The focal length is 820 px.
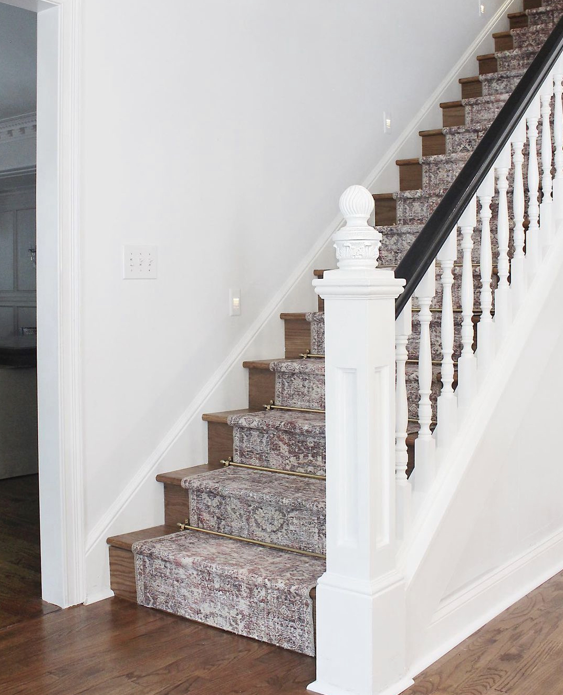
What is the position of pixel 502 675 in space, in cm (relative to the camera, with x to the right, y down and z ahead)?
(60, 88, 223)

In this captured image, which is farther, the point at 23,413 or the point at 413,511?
the point at 23,413

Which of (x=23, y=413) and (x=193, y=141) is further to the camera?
(x=23, y=413)

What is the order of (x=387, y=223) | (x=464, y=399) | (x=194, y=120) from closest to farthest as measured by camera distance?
(x=464, y=399), (x=194, y=120), (x=387, y=223)

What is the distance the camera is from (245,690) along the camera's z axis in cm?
213

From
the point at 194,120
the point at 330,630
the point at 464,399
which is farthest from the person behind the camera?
the point at 194,120

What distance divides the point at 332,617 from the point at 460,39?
12.9 feet

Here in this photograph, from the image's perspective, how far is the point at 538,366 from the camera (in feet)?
9.48

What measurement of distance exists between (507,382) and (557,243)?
630mm

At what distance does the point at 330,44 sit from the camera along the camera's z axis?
12.6ft

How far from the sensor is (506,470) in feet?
9.18

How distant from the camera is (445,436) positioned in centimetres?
251

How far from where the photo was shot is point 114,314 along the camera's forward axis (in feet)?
9.32

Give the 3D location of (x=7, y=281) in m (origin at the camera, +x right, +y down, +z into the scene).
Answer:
(-2.91, -0.70, 8.59)

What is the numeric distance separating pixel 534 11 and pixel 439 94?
1161 mm

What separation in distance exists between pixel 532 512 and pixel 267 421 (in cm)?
103

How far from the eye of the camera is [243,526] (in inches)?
110

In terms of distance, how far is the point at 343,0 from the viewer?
391 centimetres

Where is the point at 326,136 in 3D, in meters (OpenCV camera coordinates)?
(0.21, -1.00, 3.83)

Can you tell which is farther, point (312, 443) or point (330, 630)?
point (312, 443)

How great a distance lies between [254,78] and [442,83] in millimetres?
1796

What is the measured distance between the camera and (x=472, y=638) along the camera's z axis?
2.50 metres

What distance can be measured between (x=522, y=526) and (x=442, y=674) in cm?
86
